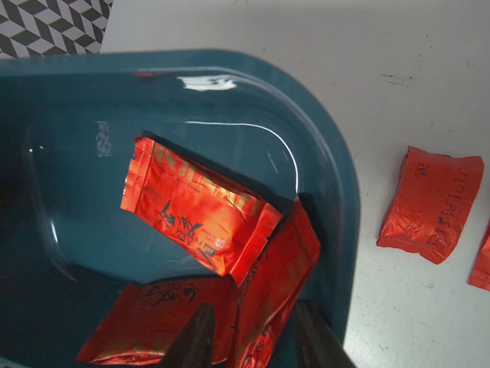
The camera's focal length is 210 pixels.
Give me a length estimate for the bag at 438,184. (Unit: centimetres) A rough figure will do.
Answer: 9
